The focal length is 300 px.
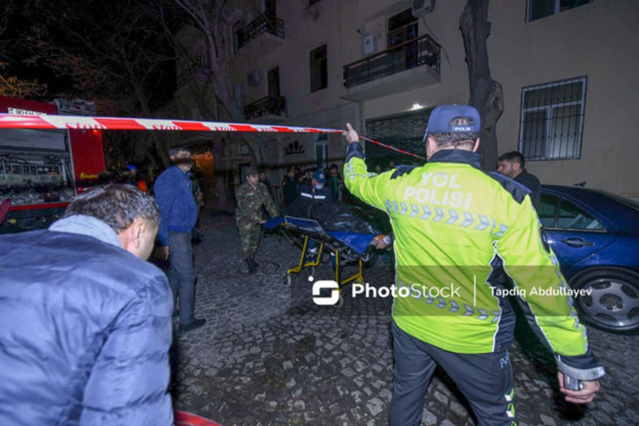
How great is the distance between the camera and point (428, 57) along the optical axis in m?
10.2

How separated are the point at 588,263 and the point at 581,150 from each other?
20.4 feet

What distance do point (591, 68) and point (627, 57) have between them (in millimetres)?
637

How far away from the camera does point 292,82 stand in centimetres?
1605

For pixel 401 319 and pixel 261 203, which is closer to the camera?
pixel 401 319

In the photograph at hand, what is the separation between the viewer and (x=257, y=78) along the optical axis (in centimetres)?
1798

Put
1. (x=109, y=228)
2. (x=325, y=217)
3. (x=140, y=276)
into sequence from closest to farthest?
(x=140, y=276)
(x=109, y=228)
(x=325, y=217)

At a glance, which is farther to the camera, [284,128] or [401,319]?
[284,128]

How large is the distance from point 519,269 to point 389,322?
2.69 meters

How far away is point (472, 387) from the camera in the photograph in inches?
58.3

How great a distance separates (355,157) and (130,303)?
1.59 meters

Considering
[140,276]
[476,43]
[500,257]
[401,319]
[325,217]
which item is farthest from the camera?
[476,43]

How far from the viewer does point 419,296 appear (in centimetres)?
160

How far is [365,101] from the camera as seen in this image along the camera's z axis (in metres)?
12.9

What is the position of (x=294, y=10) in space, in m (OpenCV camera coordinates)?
(-1.30, -10.38, 15.19)

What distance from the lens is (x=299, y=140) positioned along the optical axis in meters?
15.9

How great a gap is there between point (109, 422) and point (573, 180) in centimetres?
1049

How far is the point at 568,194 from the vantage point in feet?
12.4

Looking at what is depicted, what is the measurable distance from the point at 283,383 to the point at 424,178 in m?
2.33

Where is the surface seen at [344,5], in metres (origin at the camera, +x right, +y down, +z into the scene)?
(1.08, -9.01, 12.89)

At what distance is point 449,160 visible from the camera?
4.78ft

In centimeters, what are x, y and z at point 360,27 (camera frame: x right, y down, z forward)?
(171, -777, 1245)

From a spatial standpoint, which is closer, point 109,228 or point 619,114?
point 109,228
